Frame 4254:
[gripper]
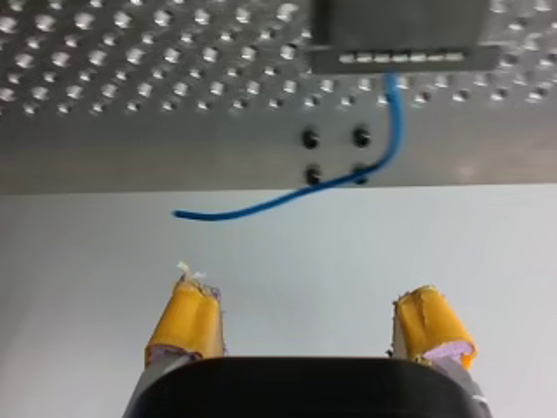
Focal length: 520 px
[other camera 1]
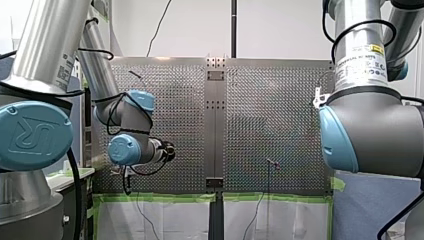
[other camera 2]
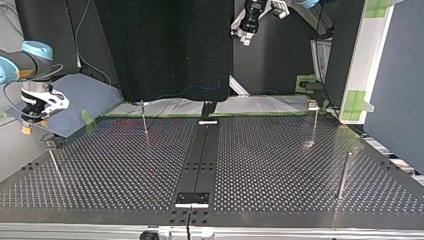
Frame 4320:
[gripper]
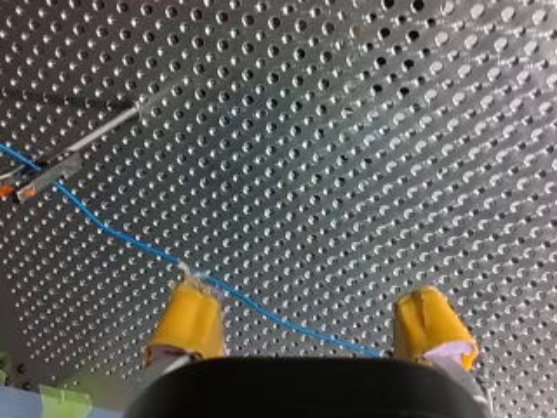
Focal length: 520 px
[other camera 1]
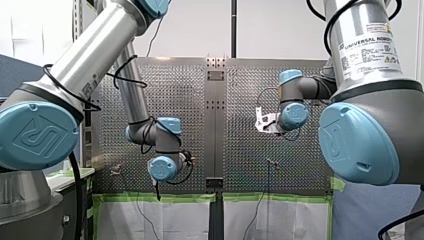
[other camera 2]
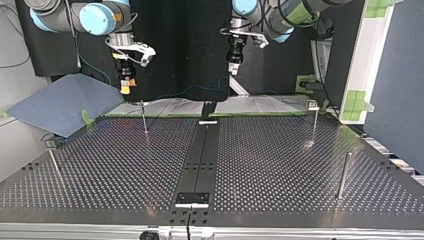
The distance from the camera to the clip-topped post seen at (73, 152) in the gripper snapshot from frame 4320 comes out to 35.4 centimeters.
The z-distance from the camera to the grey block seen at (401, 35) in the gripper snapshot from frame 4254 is 25.0 centimeters.
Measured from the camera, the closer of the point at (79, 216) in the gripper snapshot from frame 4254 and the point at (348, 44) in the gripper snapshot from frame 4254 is the point at (348, 44) in the gripper snapshot from frame 4254.
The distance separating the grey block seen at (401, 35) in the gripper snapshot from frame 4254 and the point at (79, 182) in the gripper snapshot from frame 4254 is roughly 20.7 centimeters.
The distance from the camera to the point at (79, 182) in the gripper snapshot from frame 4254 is 32.8 centimeters.
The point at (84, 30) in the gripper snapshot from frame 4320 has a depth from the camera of 42.6 centimeters.
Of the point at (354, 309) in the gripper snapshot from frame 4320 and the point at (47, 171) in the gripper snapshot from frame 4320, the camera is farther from the point at (354, 309) in the gripper snapshot from frame 4320.
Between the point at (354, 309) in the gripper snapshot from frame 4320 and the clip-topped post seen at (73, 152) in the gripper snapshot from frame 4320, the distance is 27.3 centimeters.
